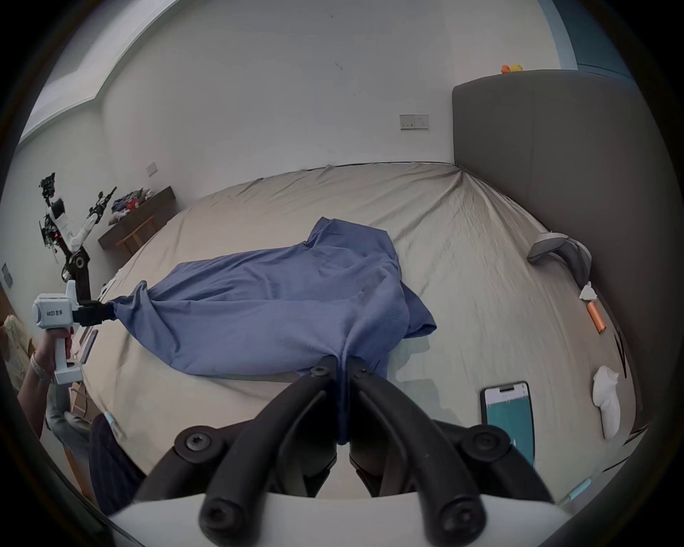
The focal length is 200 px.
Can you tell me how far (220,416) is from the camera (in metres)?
0.205

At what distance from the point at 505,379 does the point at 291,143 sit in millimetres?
1407

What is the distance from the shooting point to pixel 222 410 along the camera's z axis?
0.211 meters

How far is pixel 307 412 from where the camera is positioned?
6.1cm

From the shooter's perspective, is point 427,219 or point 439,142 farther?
point 439,142

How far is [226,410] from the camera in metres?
0.212

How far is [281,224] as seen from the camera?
0.611m

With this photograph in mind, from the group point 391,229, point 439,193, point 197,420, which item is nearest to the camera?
point 197,420

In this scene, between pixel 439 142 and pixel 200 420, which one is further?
pixel 439 142

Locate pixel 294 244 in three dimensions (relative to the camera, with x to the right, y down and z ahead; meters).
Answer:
(-0.123, -0.076, 0.504)

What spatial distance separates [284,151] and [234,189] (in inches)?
16.42

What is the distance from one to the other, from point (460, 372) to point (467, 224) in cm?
40.1

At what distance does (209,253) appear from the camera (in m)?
0.557

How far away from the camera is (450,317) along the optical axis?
0.279 m

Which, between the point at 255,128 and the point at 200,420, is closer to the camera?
the point at 200,420

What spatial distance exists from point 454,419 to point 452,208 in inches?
21.80

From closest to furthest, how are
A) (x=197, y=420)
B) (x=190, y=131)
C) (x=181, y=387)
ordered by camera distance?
(x=197, y=420)
(x=181, y=387)
(x=190, y=131)

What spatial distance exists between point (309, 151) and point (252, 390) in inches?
50.14

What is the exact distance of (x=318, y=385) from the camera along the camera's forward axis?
7.6 centimetres

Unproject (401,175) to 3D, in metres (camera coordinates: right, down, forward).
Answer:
(0.269, -0.445, 0.824)

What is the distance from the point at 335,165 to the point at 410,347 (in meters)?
1.198

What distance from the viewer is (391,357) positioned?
0.253 meters

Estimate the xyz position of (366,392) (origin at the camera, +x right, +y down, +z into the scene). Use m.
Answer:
(0.009, 0.047, 0.071)
